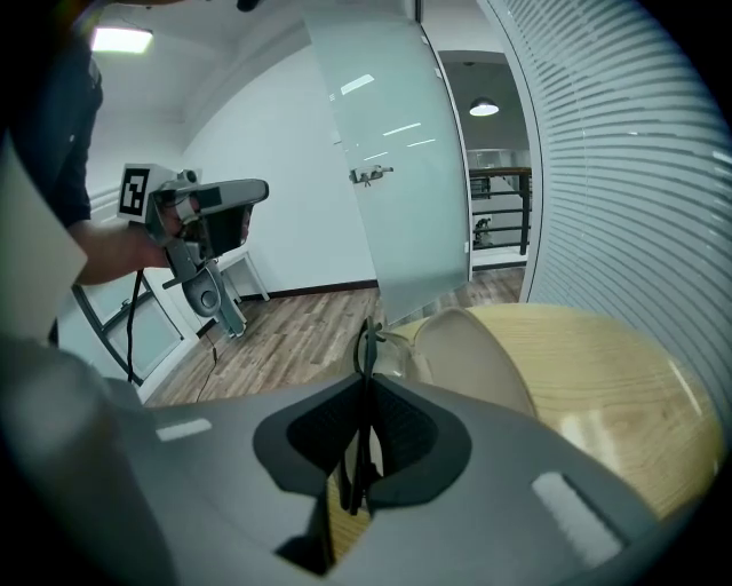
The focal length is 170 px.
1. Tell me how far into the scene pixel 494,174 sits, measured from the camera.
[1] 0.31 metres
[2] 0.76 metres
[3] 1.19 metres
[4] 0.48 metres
3
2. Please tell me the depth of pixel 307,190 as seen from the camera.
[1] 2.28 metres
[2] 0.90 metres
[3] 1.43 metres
3
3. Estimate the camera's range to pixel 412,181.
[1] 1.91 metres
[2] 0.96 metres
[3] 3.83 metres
2
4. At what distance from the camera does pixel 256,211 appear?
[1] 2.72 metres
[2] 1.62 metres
2
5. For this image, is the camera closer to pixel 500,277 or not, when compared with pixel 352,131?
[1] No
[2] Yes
1
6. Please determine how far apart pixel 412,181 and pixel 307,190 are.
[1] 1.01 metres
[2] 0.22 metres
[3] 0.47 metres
1
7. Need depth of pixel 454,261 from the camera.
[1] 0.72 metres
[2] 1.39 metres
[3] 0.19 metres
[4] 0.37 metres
2
